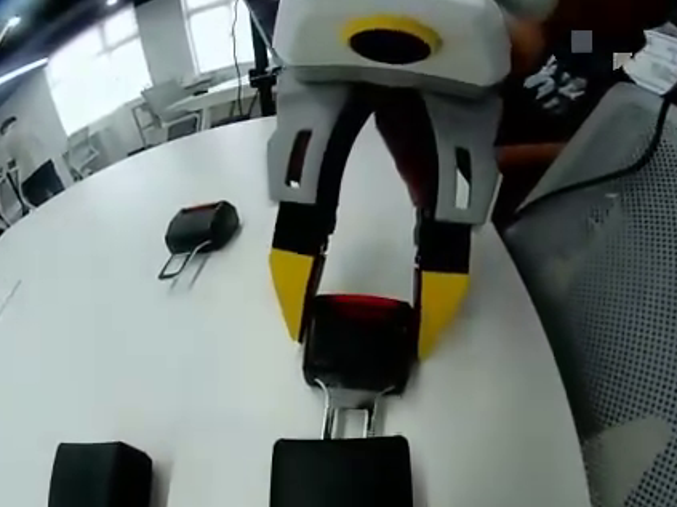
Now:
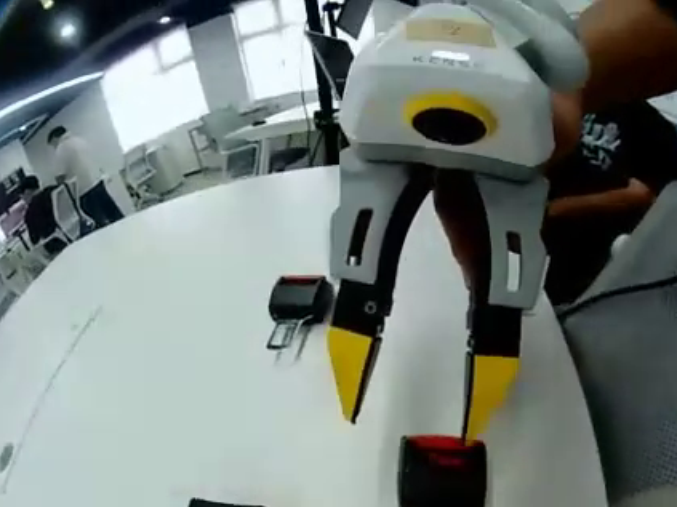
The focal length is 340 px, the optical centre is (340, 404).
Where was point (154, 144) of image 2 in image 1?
[97, 126]
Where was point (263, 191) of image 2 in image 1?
[196, 146]
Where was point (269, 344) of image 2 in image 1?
[162, 274]
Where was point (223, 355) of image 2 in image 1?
[121, 296]
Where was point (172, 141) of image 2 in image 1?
[115, 121]
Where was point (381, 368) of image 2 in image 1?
hidden
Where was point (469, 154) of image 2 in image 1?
moved
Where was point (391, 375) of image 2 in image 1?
hidden
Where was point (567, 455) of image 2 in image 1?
[518, 366]
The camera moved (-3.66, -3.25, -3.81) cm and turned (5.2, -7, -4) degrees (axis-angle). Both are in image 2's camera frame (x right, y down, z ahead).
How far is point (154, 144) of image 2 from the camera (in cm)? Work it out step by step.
Match in image 1: (97, 126)
Lens distortion: too large to triangulate
Estimated depth: about 296.1 cm
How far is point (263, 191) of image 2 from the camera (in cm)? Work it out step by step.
Match in image 1: (196, 146)
Lens distortion: too large to triangulate
Estimated depth: about 53.9 cm
